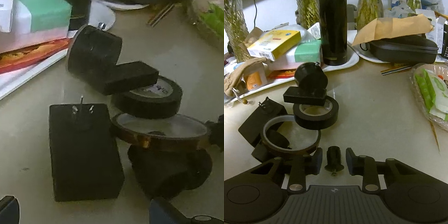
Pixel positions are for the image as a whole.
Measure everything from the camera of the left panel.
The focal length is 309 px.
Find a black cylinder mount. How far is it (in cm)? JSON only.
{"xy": [100, 55], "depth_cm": 30.3}
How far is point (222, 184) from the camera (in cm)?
27.1
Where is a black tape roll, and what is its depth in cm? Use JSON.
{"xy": [147, 96], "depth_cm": 29.0}
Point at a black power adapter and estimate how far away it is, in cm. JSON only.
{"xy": [85, 154], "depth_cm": 24.1}
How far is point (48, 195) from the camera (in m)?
0.25
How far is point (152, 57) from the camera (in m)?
0.39
